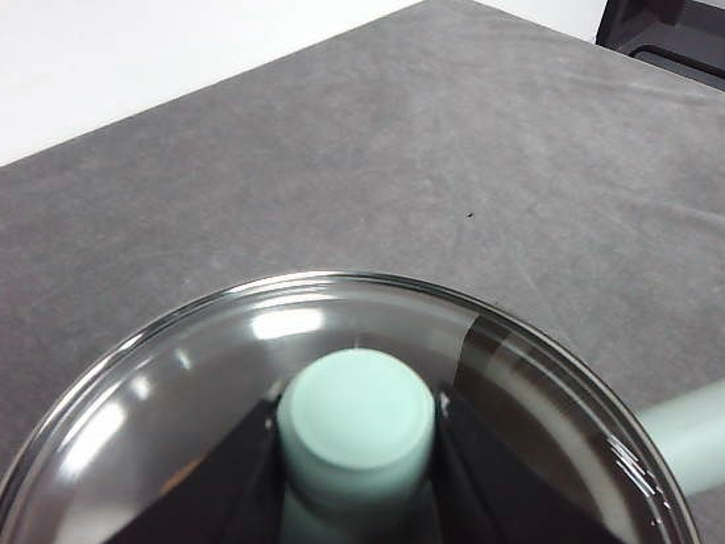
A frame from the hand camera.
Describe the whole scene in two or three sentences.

A clear lid with a shiny rim and a mint knob fills the lower part of the view, with bright reflections on it and a pale mint handle-like part sticking out at the right. Behind it is a mostly bare grey surface with a tiny dark speck on it. The background beyond is white, with part of a dark object in the top right corner.

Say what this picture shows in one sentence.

A round, see-through lid with a pale mint knob and a shiny rim is seen close up, with a grey surface behind it.

How far away from the viewer does the mint knob at x=357, y=420 sit in centimetres?

9.9 cm

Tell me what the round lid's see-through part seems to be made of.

It seems to be made of glass.

please estimate depth for the spot at x=85, y=503
(Unit: centimetres)

14.5 cm

Say the depth of the spot at x=696, y=177. (Unit: centimetres)

50.9 cm

depth check: the lid at x=189, y=395 vs the spot at x=630, y=283, which is farther

the spot at x=630, y=283

